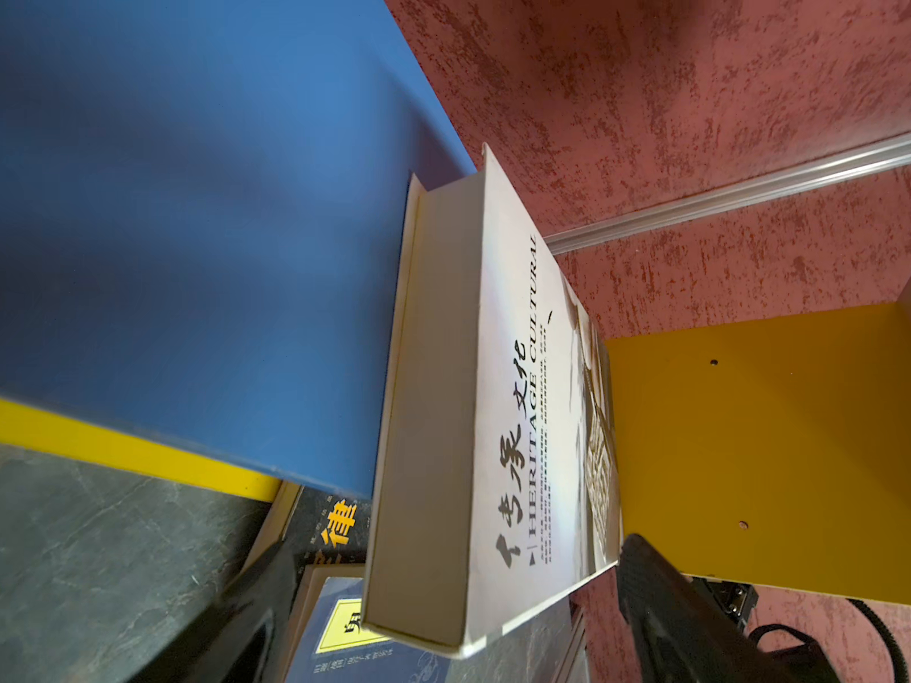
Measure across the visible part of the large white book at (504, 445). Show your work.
Physical span: about 17.5 cm
Edge pixels: (484, 645), (529, 215)
Apparent span = sqrt((529 - 484)^2 + (645 - 215)^2) = 432 px
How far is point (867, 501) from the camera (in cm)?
26.3
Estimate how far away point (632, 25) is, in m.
0.329
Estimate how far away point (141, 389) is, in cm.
8.2
